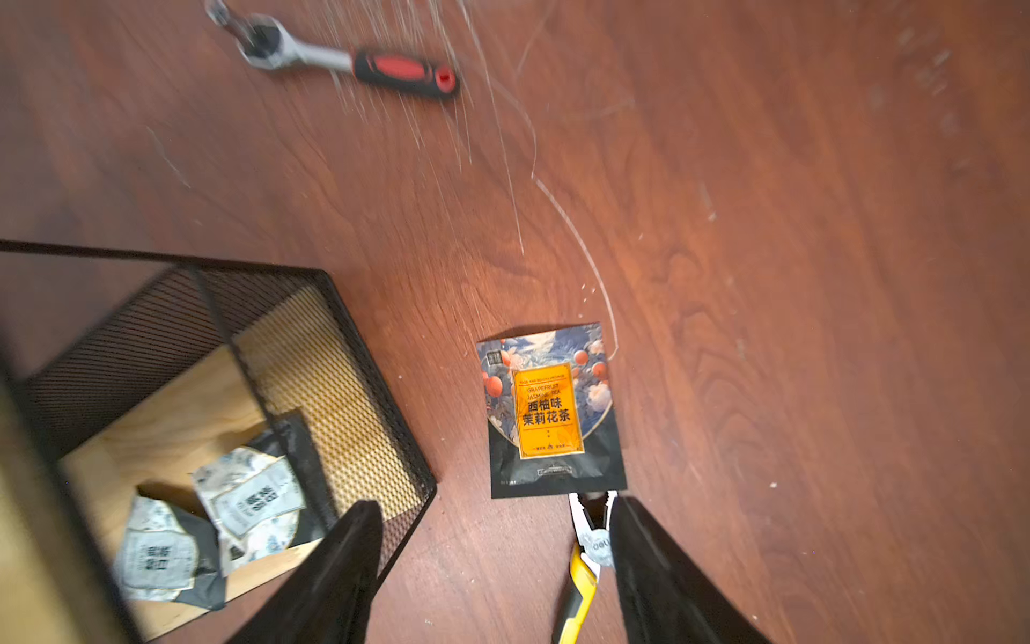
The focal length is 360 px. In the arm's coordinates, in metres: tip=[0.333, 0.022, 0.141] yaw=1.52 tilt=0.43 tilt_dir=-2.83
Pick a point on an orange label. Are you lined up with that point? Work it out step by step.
Orange label: at (548, 410)
Where the gripper would land: (537, 398)
Error right in the picture: about 0.006 m
Error up in the picture: about -0.007 m
Picture right, in the arm's axes = (cos(yaw), sin(yaw)) = (cos(1.52), sin(1.52)) = (0.051, 0.999)
Picture up, in the arm's axes = (-sin(yaw), cos(yaw)) = (-0.999, 0.051)
Move = error right * picture right + error up * picture up = 0.006 * (0.051, 0.999) + (-0.007) * (-0.999, 0.051) = (0.007, 0.006) m
New position = tip + move = (0.333, 0.022) + (0.007, 0.006) = (0.340, 0.028) m
Length of the move = sqrt(0.007^2 + 0.006^2) = 0.009 m
Lined up (within 0.02 m)? 0.009 < 0.02, so yes
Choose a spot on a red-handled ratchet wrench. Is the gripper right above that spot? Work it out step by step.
Red-handled ratchet wrench: at (346, 57)
Where the gripper would land: (537, 398)
Error right in the picture: about -0.121 m
Error up in the picture: about 0.192 m
Picture right, in the arm's axes = (cos(yaw), sin(yaw)) = (cos(1.52), sin(1.52)) = (0.051, 0.999)
Picture up, in the arm's axes = (-sin(yaw), cos(yaw)) = (-0.999, 0.051)
Move = error right * picture right + error up * picture up = -0.121 * (0.051, 0.999) + 0.192 * (-0.999, 0.051) = (-0.198, -0.111) m
New position = tip + move = (0.333, 0.022) + (-0.198, -0.111) = (0.135, -0.089) m
Length of the move = sqrt((-0.198)^2 + (-0.111)^2) = 0.227 m
Lined up (within 0.02 m)? 0.227 >= 0.02, so no
